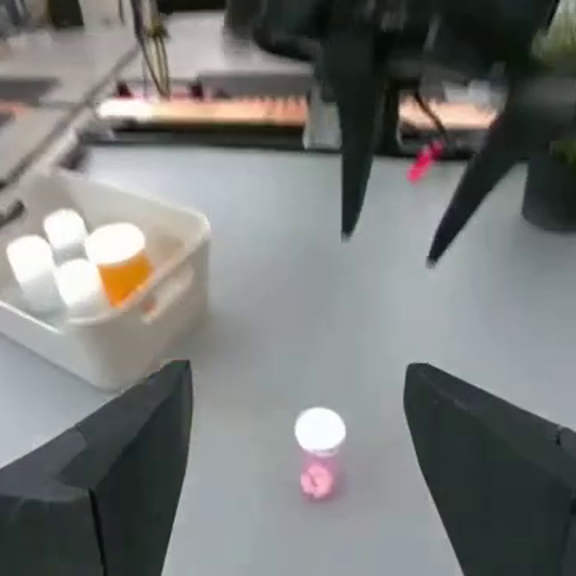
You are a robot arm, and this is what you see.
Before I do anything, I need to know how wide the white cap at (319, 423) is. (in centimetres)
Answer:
3 centimetres
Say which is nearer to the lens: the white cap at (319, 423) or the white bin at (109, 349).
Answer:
the white cap
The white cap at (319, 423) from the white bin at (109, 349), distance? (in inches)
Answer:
6 inches
